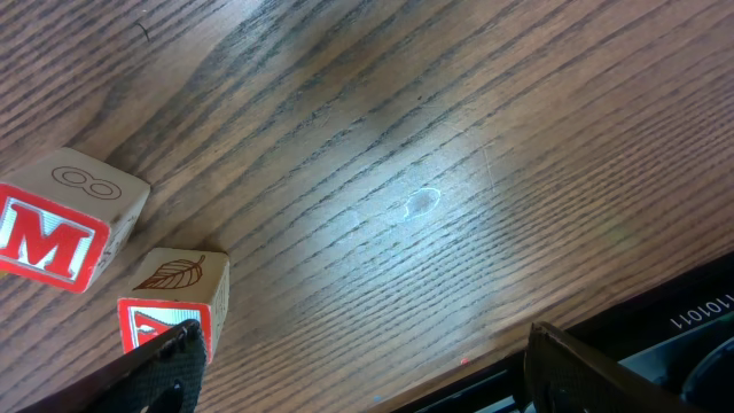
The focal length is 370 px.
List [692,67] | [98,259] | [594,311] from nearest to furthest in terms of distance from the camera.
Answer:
[98,259], [692,67], [594,311]

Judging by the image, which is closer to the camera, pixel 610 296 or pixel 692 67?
pixel 692 67

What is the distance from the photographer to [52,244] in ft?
0.358

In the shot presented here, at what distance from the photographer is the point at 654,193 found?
0.163 meters

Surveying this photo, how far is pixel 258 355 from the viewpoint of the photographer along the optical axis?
0.179 metres

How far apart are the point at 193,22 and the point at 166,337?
9.2cm

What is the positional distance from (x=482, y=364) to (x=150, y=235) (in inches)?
6.82

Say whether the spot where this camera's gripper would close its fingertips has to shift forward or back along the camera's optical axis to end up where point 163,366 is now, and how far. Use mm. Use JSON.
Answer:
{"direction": "back", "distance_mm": 18}

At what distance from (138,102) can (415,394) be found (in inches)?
7.53

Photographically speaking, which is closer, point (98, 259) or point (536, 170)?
point (98, 259)

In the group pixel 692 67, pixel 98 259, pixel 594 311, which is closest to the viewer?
pixel 98 259

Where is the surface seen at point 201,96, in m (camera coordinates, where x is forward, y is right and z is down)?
(0.124, -0.054, -0.036)

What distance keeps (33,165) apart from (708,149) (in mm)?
250

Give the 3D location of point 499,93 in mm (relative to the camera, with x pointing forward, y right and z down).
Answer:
(135, 49, -41)

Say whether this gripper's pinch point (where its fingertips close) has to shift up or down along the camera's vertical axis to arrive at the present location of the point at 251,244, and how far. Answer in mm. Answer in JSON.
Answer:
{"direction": "up", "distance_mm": 19}

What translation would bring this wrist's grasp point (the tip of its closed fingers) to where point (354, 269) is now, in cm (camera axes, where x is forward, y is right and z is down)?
(6.8, -0.4, -0.7)

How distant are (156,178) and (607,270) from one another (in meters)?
0.204

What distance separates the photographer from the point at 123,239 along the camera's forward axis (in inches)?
5.24

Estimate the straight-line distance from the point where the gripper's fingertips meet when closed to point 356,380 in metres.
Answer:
0.115

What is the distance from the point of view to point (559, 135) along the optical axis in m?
0.145

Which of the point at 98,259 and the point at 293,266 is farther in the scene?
the point at 293,266

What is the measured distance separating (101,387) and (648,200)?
0.202 metres

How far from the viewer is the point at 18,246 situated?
0.108m

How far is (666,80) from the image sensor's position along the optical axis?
14.0 cm

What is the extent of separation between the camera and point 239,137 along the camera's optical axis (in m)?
0.131

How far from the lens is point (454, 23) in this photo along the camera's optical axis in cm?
12.3

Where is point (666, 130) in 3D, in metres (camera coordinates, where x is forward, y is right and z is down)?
(0.150, 0.123, -0.030)
